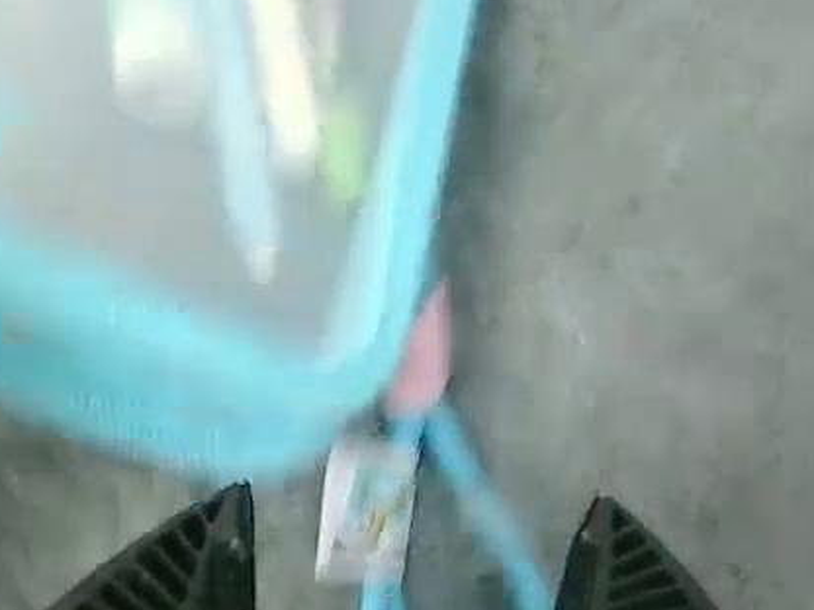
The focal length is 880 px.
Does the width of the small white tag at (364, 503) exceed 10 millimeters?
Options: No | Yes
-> Yes
